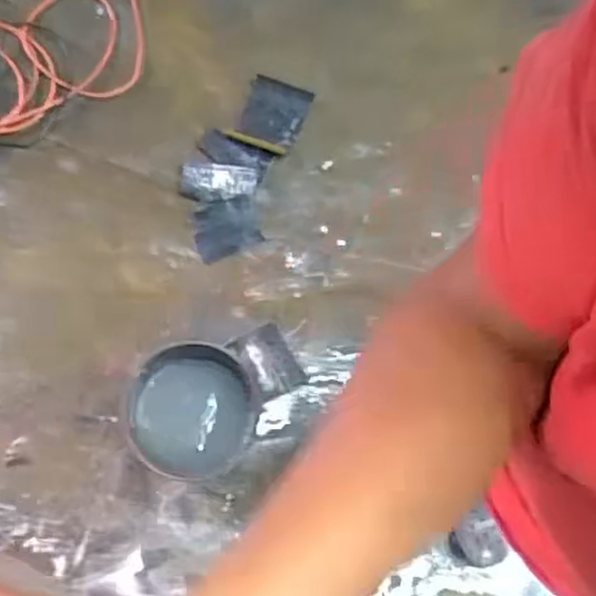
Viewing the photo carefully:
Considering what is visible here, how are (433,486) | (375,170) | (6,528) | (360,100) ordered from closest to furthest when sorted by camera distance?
(433,486), (6,528), (375,170), (360,100)

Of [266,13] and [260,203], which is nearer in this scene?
[260,203]

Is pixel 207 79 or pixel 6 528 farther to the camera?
pixel 207 79

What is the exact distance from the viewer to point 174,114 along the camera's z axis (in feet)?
5.512

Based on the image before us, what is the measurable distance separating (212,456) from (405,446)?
37.75 inches

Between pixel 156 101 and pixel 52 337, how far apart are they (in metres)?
0.616

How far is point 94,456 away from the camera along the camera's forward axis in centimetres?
137.0

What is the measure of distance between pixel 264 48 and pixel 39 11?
21.35 inches

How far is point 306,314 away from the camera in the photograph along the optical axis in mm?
1545

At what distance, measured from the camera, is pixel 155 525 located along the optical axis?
4.462 ft

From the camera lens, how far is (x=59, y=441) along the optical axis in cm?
136.4

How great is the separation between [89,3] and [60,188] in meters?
0.493

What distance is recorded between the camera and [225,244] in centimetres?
153.5

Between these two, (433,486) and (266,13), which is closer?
(433,486)

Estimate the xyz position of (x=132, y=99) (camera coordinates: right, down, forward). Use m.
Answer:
(-0.392, -0.463, 1.639)

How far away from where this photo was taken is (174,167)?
1.581 metres

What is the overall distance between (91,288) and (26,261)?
15.6 cm

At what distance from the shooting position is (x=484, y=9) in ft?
6.110

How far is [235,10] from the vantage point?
5.721ft

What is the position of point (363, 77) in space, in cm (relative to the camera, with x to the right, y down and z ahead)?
(14.8, -54.6, 182.7)

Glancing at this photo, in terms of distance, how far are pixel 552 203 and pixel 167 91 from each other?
1.473 metres

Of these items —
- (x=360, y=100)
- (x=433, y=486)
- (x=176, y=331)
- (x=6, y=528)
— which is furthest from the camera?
(x=360, y=100)

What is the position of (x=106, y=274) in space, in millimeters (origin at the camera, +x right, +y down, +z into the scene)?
(-416, -50, 1494)
